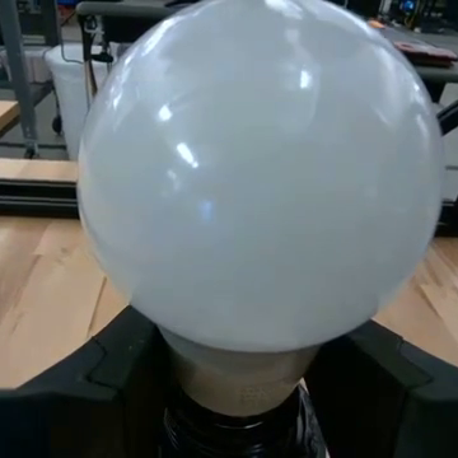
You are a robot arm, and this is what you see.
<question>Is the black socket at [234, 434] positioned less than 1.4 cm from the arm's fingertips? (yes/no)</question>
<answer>No.</answer>
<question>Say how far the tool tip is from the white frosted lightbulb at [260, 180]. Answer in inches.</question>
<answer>2.5</answer>
